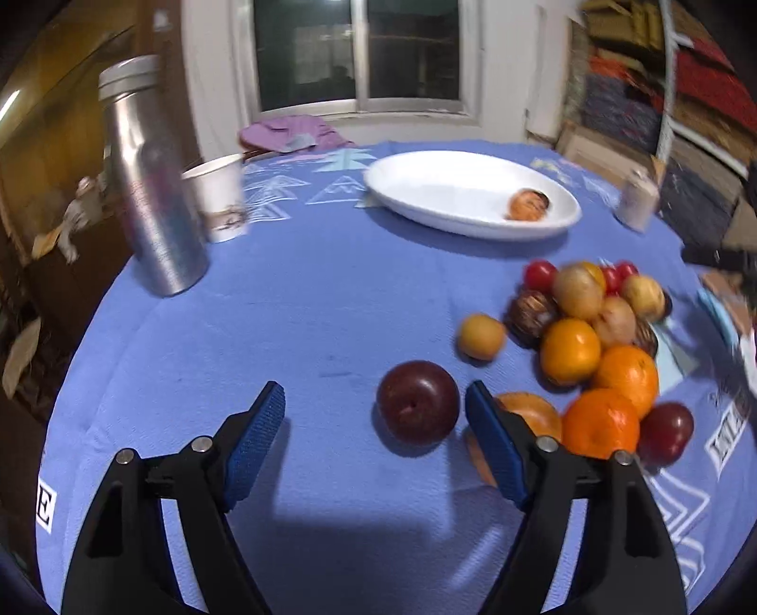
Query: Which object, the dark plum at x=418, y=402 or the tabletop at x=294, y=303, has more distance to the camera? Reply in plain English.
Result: The tabletop.
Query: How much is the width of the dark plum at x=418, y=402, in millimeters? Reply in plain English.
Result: Looks like 34 millimeters.
